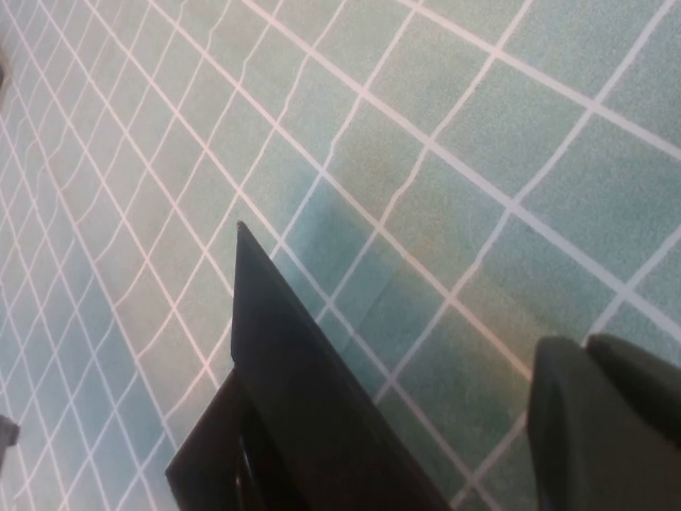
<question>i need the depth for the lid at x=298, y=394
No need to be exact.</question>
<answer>22 cm</answer>
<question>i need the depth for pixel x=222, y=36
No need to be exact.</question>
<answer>39 cm</answer>
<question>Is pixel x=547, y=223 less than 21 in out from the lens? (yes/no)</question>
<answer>yes</answer>
